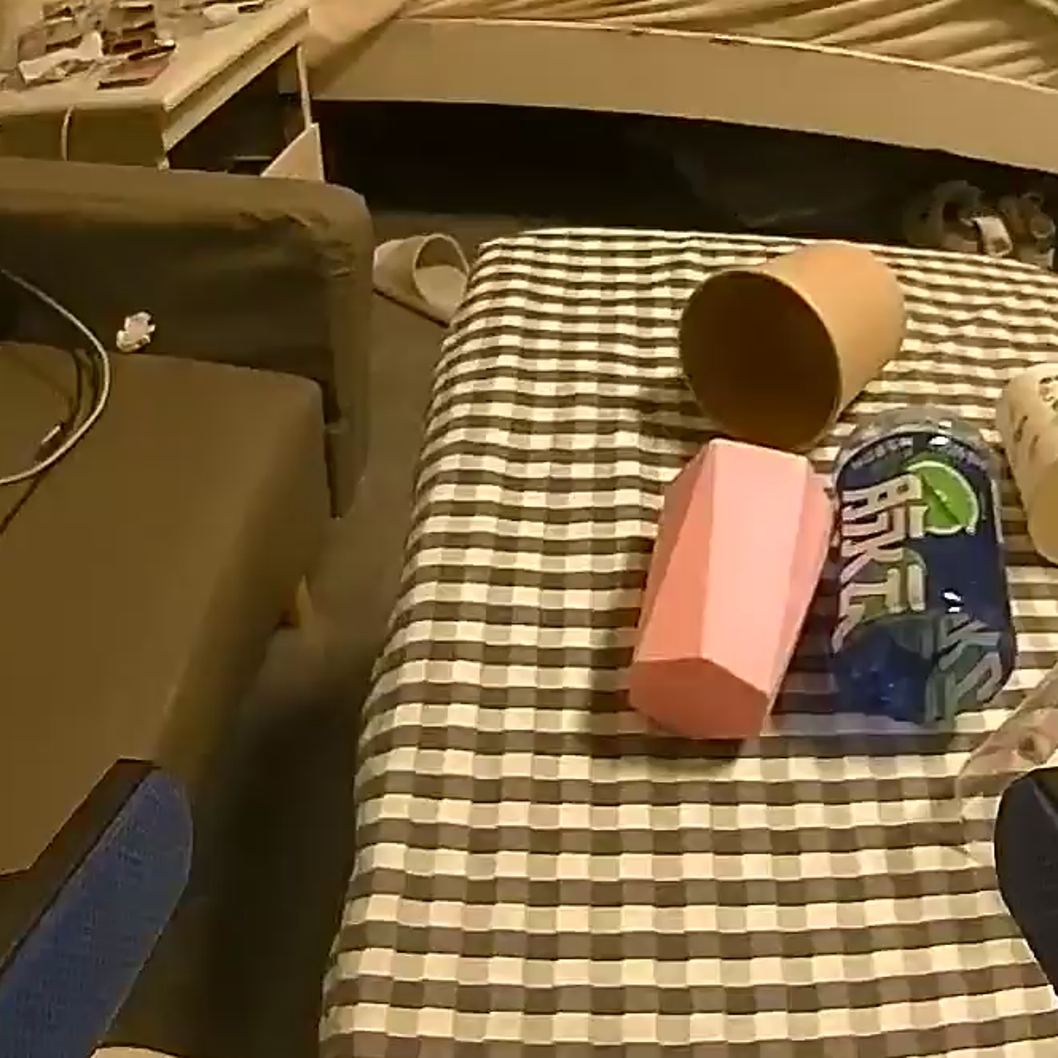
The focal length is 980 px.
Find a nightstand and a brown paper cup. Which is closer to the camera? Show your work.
Nightstand: at (258, 110), depth ≈ 132.5 cm
Brown paper cup: at (781, 341), depth ≈ 45.7 cm
Depths: 45.7 < 132.5
Answer: brown paper cup
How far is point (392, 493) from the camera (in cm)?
115.9
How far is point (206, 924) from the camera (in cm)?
75.9
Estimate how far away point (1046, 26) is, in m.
1.243
